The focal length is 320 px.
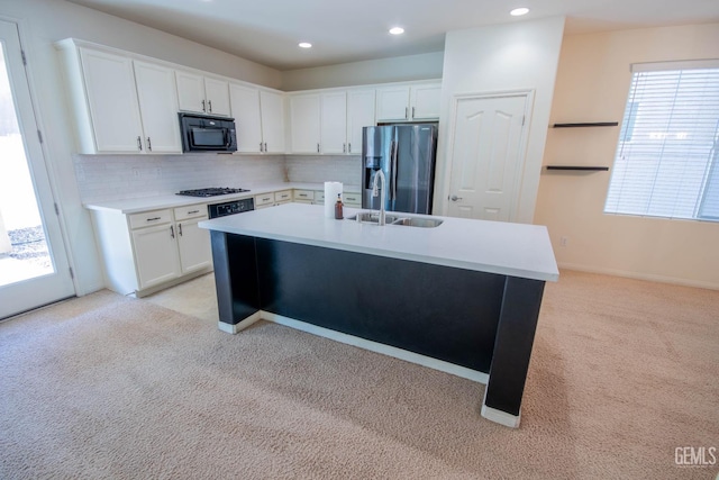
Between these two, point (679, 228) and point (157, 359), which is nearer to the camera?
point (157, 359)

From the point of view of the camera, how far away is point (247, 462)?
58.1 inches

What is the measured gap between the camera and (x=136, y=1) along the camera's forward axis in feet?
9.04

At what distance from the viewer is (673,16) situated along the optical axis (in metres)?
2.95

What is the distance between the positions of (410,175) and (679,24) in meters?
2.97

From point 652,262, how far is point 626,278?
0.31 metres

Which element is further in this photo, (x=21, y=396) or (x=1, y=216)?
(x=1, y=216)

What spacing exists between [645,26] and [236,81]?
4.55 meters

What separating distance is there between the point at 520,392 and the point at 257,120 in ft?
14.3

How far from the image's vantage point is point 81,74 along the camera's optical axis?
105 inches

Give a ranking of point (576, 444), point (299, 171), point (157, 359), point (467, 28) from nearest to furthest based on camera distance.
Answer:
point (576, 444) < point (157, 359) < point (467, 28) < point (299, 171)

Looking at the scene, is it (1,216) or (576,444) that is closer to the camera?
(576,444)

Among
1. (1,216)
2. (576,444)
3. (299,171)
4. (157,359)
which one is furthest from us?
(299,171)

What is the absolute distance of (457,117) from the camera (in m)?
3.54

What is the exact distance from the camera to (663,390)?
198 centimetres

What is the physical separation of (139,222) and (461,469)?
10.2 ft

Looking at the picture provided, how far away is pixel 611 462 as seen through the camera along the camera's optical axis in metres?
1.50

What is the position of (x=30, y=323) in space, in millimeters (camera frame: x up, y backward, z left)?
(-692, -2641, 2734)

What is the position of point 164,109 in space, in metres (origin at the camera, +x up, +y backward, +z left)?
(1.35, -3.28, 2.01)

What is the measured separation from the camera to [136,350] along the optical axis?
2305 mm

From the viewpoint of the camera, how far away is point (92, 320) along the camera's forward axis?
2.69 metres

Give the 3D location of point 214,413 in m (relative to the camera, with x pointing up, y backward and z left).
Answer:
(-0.96, -1.76, 0.81)

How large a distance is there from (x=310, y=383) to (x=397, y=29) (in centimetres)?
348
